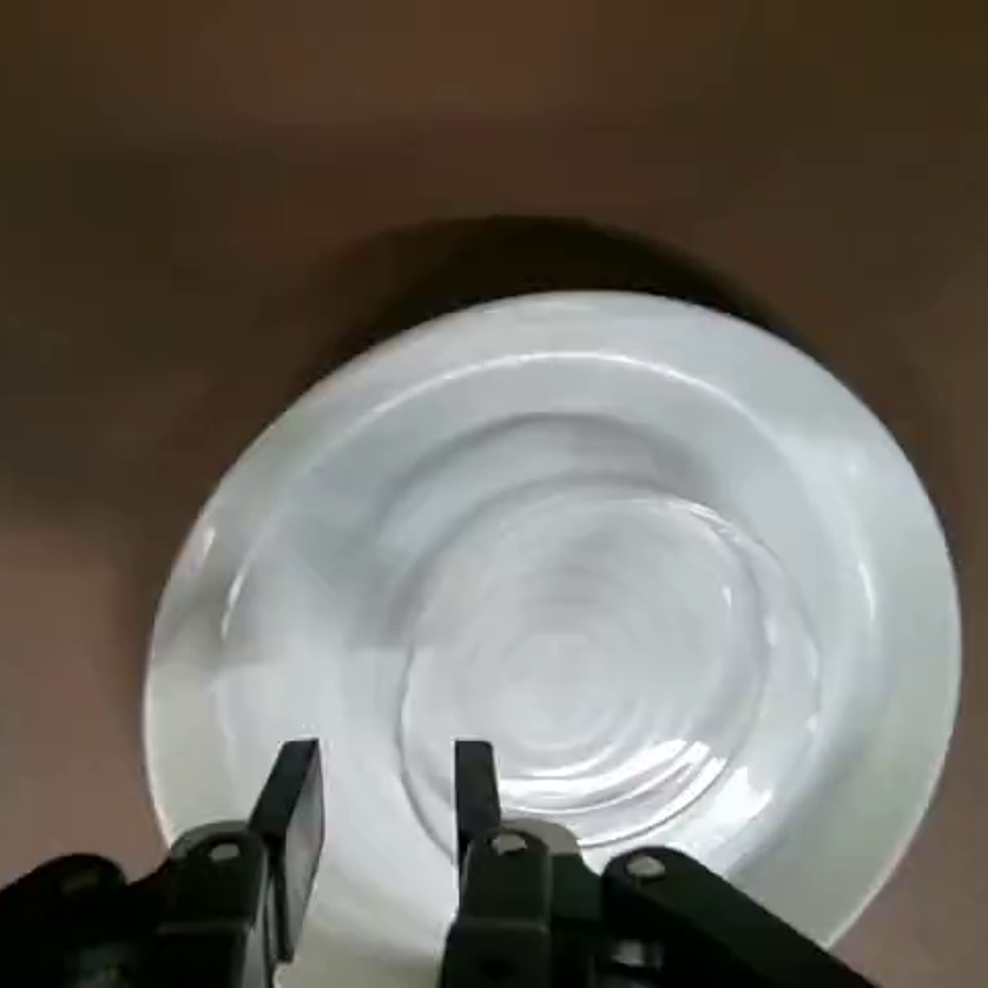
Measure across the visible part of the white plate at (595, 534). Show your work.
Real size ≈ 17.8 cm
Edges: (151, 667), (956, 593)
Size in pixels = √((956 - 151)² + (667 - 593)²) = 808 px
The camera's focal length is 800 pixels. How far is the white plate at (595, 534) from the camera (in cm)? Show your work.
Distance = focal length × real size / size in pixels = 800 × 17.8 / 808 = 17.6 cm
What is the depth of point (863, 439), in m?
0.172
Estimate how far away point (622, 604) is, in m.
0.188
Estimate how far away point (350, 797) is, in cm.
18.8
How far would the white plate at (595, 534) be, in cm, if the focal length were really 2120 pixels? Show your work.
Distance = focal length × real size / size in pixels = 2120 × 17.8 / 808 = 46.7 cm
